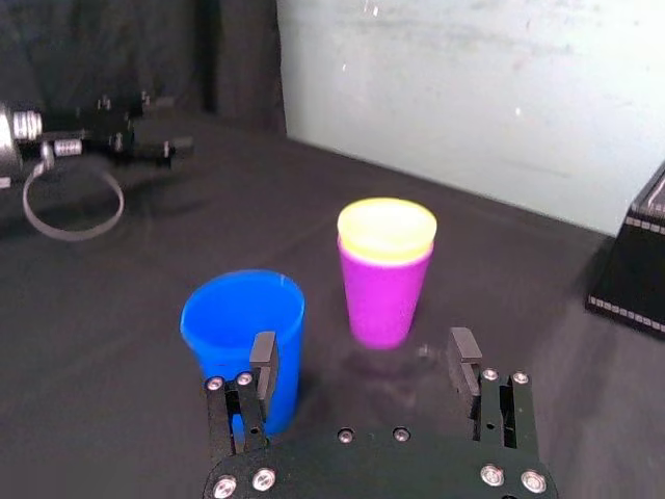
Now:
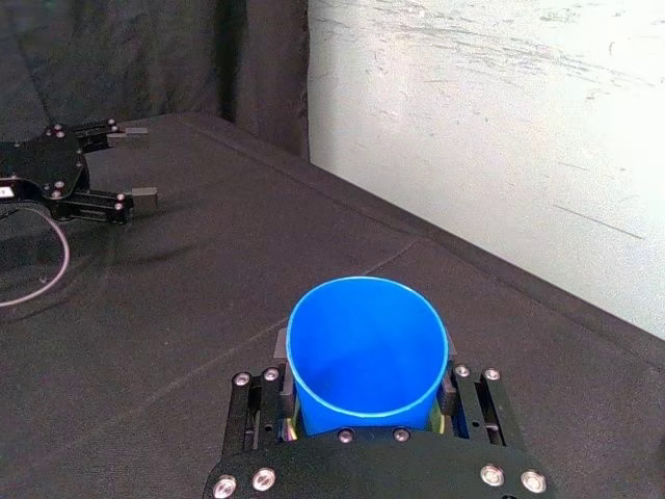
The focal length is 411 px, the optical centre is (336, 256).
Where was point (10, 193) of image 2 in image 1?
[79, 149]
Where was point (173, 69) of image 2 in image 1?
[160, 70]
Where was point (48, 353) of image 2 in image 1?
[117, 271]
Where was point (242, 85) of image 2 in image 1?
[222, 83]
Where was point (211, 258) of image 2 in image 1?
[227, 206]
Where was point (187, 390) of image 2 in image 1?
hidden
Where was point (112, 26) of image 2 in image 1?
[106, 33]
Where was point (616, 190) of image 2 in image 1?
[545, 140]
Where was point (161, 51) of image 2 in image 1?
[149, 54]
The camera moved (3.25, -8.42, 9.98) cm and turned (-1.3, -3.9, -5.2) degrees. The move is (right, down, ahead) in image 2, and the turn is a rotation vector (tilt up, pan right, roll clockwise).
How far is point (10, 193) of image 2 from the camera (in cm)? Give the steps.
Match in image 1: (79, 149)
Lens distortion: small
Corrected for the turn = (79, 149) rotated by (1.3, 3.9, 5.2) degrees = (125, 122)
Shift in x = 125 − 10 = 115 px
Pixels from centre = 125 − 336 = -211 px
Depth = (focal length × move right − pixels from centre × move ahead) ÷ shift = (411 × 3.25 − (-211) × 9.98) ÷ 115 = (1335.75 − (-2105.78)) ÷ 115 = 3441.53 ÷ 115 = 29.9 cm
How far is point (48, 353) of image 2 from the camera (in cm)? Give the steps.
Match in image 1: (117, 271)
Lens distortion: small
Corrected for the turn = (117, 271) rotated by (1.3, 3.9, 5.2) degrees = (152, 243)
Shift in y = 243 − 353 = -110 px
Pixels from centre = 243 − 256 = -13 px
Depth = (focal length × move down − pixels from centre × move ahead) ÷ shift = (411 × (-8.42) − (-13) × 9.98) ÷ (-110) = (-3460.62 − (-129.74)) ÷ (-110) = -3330.88 ÷ (-110) = 30.3 cm
